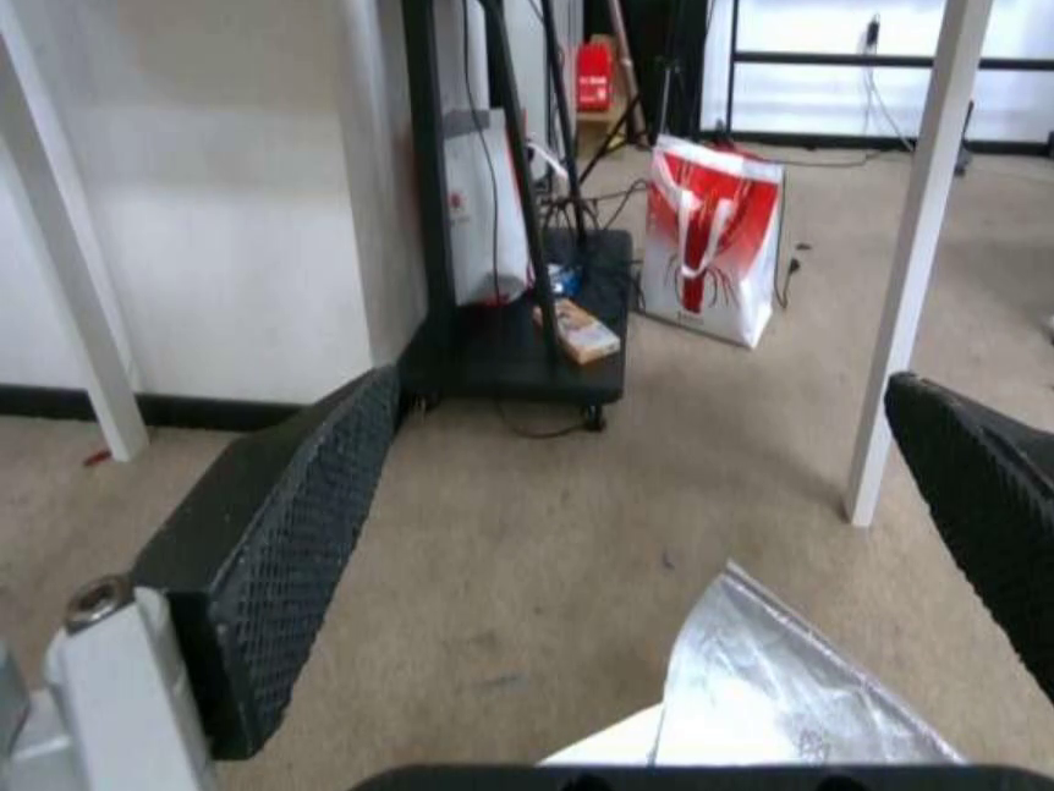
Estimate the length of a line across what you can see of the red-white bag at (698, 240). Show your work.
Physical size ≈ 28.7 cm
Edges: (646, 234), (777, 249)
Size in the image = √((777 - 646)² + (249 - 234)²) = 132 px
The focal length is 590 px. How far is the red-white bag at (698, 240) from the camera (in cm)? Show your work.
Distance from the camera = focal length × physical size / size in the image = 590 × 28.7 / 132 = 128.3 cm
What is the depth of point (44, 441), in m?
1.039
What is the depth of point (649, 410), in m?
1.130
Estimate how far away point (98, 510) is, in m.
0.914
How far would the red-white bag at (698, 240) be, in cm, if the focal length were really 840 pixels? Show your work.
Distance from the camera = focal length × physical size / size in the image = 840 × 28.7 / 132 = 182.6 cm
